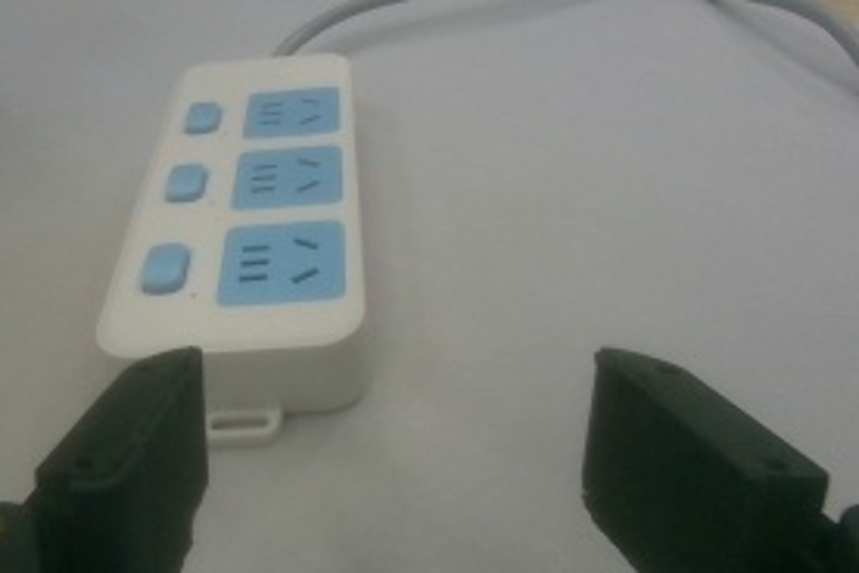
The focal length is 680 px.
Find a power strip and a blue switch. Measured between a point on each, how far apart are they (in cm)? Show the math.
Power strip: pixel (234, 281), depth ≈ 18.2 cm
Blue switch: pixel (166, 263), depth ≈ 18.6 cm
Gap in the image plane ≈ 2.0 cm
Depth gap = 18.6 - 18.2 = 0.4 cm
Straight-line distance = √(gap in the image plane² + depth gap²) = √(2.0² + 0.4²) = 2.0 cm
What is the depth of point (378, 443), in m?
0.180
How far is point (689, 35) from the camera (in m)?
0.323
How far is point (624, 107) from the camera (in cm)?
28.6
